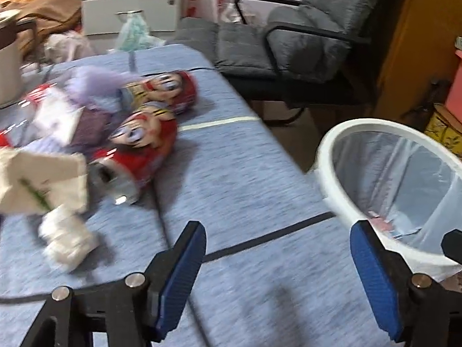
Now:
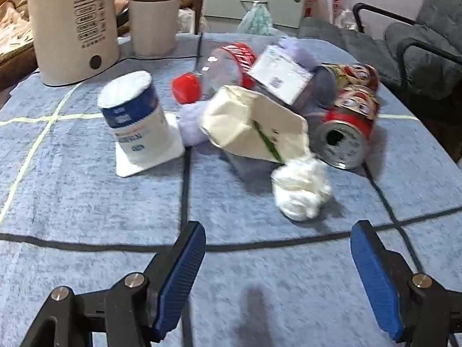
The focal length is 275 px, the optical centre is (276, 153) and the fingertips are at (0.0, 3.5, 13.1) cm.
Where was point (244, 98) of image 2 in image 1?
[4, 160]
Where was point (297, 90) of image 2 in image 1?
[70, 130]
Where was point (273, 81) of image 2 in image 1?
[54, 123]
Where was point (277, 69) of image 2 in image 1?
[56, 111]
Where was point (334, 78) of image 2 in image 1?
[131, 98]
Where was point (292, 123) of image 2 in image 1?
[63, 169]
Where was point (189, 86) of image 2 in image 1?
[1, 142]
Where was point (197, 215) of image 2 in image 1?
[1, 271]
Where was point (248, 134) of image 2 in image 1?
[12, 194]
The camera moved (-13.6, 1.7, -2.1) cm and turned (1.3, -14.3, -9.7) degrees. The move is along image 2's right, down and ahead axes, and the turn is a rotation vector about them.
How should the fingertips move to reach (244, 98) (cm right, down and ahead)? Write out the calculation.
In image 1: (4, 160)
Lens distortion: too large to triangulate
Depth by eye: about 18.6 cm
Right of the camera = (x - centre x) * depth / focal length = (244 - 276) * 18.6 / 275 = -2.2 cm
Down from the camera = (y - centre y) * depth / focal length = (98 - 153) * 18.6 / 275 = -3.7 cm
Offset = (right, down, depth) - fingertips = (-2.2, -3.7, 18.6) - (0.0, 3.5, 13.1) = (-2.2, -7.2, 5.5) cm
Between the fingers? no
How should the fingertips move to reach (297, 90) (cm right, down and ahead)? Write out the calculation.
In image 1: (70, 130)
Lens distortion: too large to triangulate
Depth by eye: about 24.1 cm
Right of the camera = (x - centre x) * depth / focal length = (297 - 276) * 24.1 / 275 = 1.8 cm
Down from the camera = (y - centre y) * depth / focal length = (90 - 153) * 24.1 / 275 = -5.5 cm
Offset = (right, down, depth) - fingertips = (1.8, -5.5, 24.1) - (0.0, 3.5, 13.1) = (1.8, -9.0, 11.0) cm
Between the fingers? no
